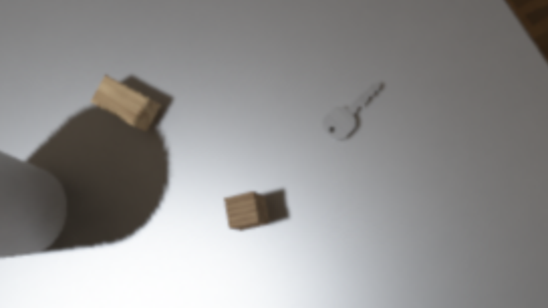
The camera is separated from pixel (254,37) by 40.0 centimetres.
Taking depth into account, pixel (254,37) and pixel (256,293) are 16.9 centimetres apart.
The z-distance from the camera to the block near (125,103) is 40.2 centimetres.
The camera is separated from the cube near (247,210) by 35.5 centimetres.
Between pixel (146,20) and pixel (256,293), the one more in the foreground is pixel (256,293).
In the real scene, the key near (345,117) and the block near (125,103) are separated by 14.6 centimetres, point to point.
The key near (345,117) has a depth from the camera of 36.2 centimetres.
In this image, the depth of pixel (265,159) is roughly 37.9 centimetres.
